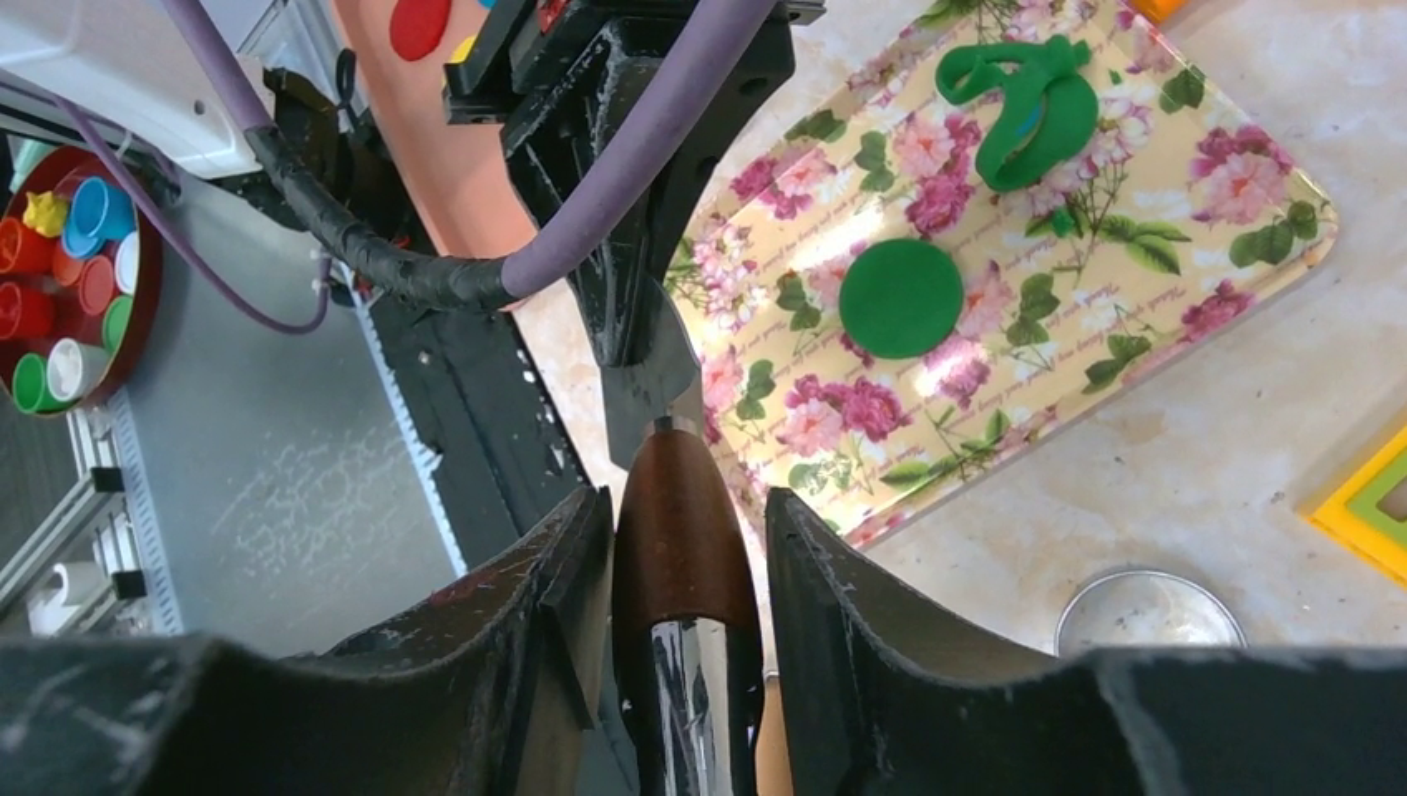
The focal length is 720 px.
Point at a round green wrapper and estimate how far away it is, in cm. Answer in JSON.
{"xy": [901, 289], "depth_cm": 37.3}
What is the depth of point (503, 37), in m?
0.191
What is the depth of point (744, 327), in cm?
42.1
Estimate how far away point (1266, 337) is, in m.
0.305
